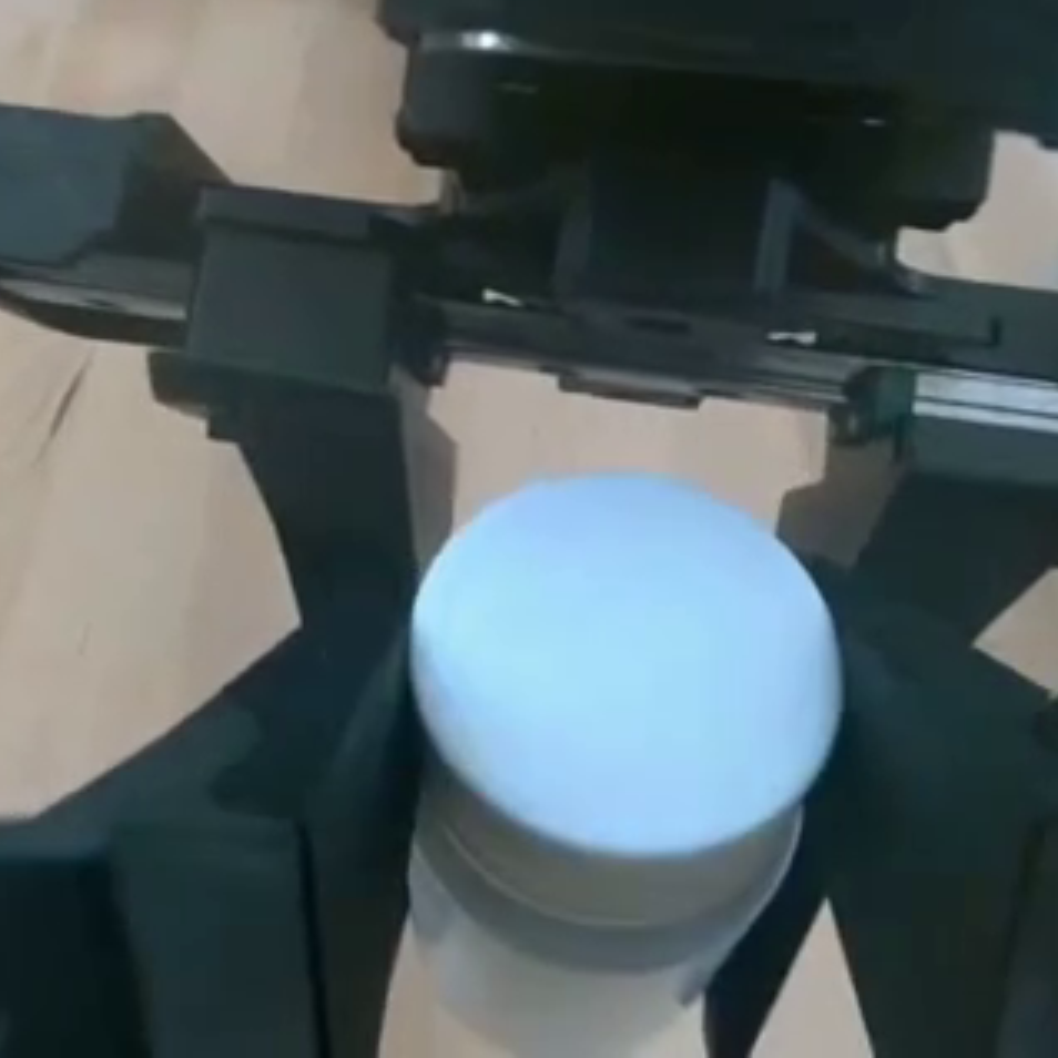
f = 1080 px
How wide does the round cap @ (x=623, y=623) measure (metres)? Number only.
0.034

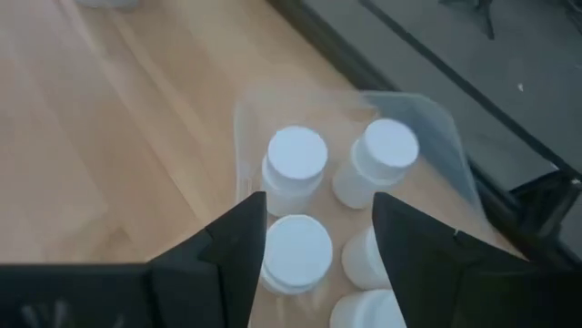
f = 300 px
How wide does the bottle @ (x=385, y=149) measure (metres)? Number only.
0.037

